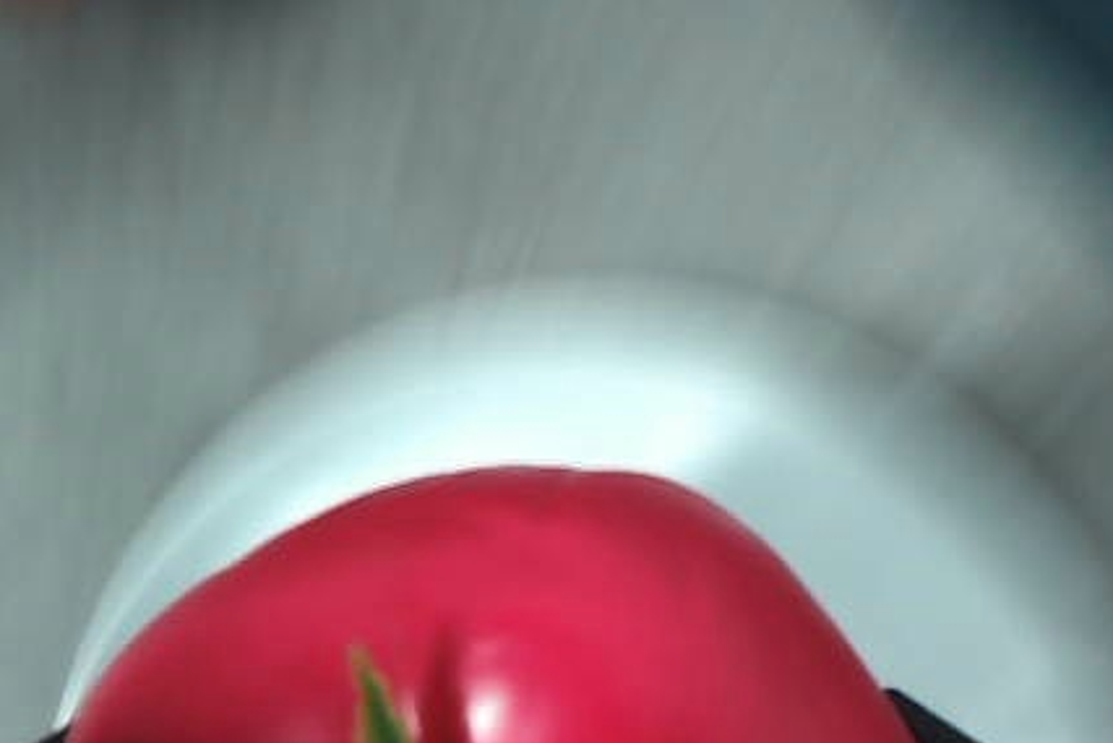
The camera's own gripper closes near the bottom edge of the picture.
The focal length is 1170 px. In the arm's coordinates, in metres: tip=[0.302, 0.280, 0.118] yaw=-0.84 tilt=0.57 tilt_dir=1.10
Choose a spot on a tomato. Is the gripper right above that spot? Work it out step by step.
Tomato: pixel (642, 715)
Going straight down, the gripper lands at: (507, 734)
Error right in the image ≈ 0.017 m
Error up in the image ≈ 0.004 m
Image right, in the arm's axes = (cos(yaw), sin(yaw)) = (cos(-0.84), sin(-0.84)) = (0.667, -0.745)
Image up, in the arm's axes = (-sin(yaw), cos(yaw)) = (0.745, 0.667)
Move = error right × image right + error up × image up = 0.017 × (0.667, -0.745) + 0.004 × (0.745, 0.667) = (0.014, -0.010) m
Target = tip + move = (0.302, 0.280) + (0.014, -0.010) = (0.316, 0.270) m
Distance to move = √(0.014² + (-0.010)²) = 0.017 m
Lined up (within 0.02 m)? 0.017 < 0.02, so yes
